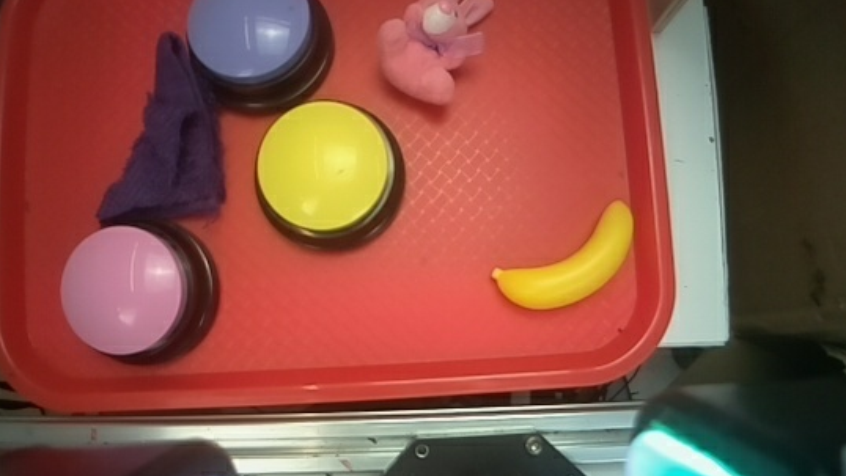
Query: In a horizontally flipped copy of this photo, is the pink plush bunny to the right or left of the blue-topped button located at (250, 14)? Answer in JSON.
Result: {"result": "left"}
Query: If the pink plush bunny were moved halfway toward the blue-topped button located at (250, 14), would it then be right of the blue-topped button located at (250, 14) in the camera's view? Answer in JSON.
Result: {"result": "yes"}
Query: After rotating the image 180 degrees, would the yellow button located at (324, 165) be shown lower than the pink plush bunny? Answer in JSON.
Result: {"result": "no"}
